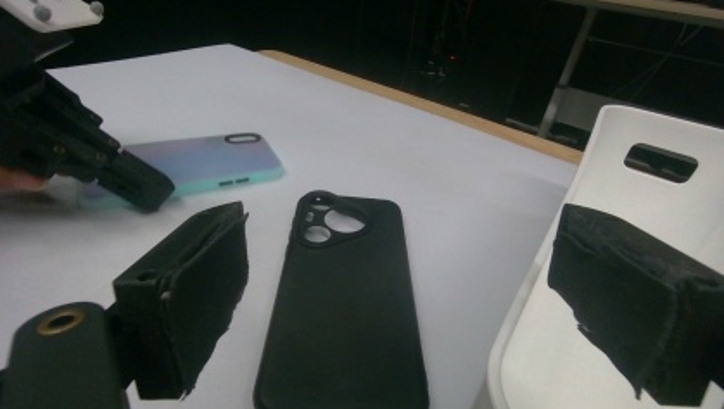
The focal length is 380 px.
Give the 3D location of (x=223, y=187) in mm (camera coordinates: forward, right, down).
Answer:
(296, -109, -14)

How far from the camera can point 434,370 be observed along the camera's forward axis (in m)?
0.189

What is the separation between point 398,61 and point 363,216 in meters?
1.437

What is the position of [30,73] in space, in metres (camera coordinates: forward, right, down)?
(0.216, -0.194, -0.077)

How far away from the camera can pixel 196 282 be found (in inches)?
2.71

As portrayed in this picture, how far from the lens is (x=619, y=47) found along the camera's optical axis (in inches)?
57.06

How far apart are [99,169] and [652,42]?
1827mm

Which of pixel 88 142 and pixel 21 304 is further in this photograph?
pixel 88 142

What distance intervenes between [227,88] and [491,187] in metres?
0.345

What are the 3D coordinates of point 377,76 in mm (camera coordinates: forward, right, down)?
(1632, 67, -557)

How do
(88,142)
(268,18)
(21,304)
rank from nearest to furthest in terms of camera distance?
1. (21,304)
2. (88,142)
3. (268,18)

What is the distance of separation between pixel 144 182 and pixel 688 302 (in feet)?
0.882

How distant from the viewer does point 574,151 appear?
474 mm

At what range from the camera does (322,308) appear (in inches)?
7.87

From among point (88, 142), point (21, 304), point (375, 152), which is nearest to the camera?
point (21, 304)

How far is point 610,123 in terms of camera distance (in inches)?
10.20

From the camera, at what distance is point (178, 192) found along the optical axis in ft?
0.922

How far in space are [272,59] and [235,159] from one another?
13.39 inches

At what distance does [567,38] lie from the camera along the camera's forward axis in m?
1.499

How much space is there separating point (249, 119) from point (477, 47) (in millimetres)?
1811

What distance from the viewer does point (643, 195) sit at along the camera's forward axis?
273 mm

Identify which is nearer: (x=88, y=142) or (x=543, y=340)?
(x=543, y=340)
